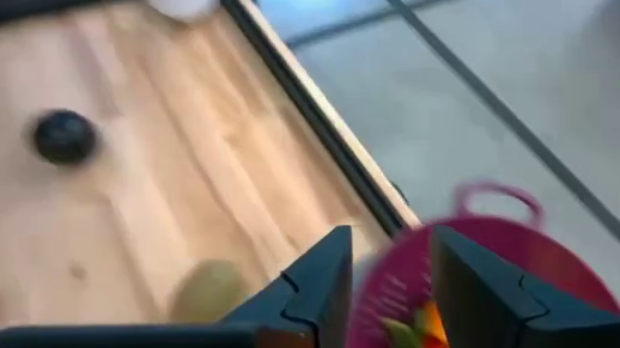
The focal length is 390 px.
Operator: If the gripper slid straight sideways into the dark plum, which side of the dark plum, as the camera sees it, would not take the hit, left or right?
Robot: Left
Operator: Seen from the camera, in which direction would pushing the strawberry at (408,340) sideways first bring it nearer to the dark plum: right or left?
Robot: Left
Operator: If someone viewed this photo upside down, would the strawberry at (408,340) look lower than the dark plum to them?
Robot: No
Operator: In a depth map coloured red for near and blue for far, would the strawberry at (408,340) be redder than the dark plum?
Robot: Yes
